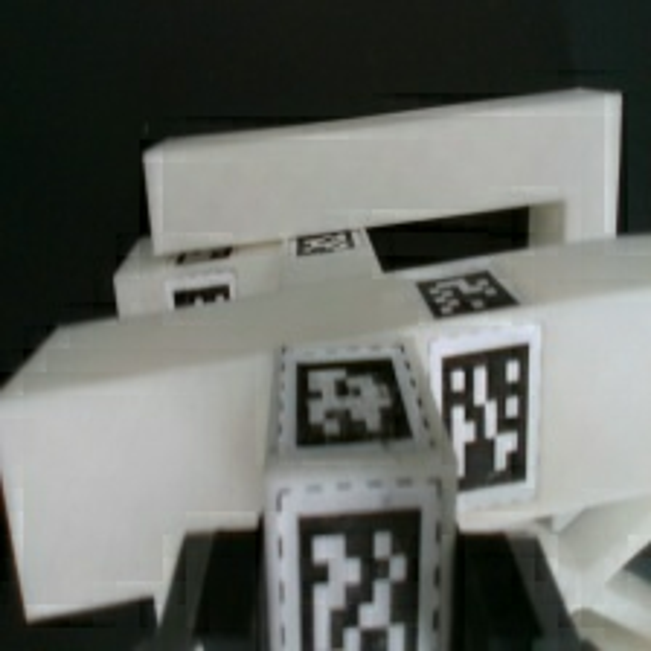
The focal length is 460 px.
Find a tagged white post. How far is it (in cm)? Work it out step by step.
Pixel: (356, 466)
Opposite edges: (265, 495), (454, 495)
Span in the image = 454 - 265 = 189 px
True span ≈ 2.9 cm
Distance from the camera = focal length * true span / span in the image = 460 * 2.9 / 189 = 7.1 cm
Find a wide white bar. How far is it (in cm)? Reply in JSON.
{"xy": [161, 393], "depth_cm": 10.9}
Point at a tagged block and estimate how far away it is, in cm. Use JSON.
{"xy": [480, 393], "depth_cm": 11.0}
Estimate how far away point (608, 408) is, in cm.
11.2
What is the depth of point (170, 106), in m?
0.186
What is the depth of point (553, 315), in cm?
10.8
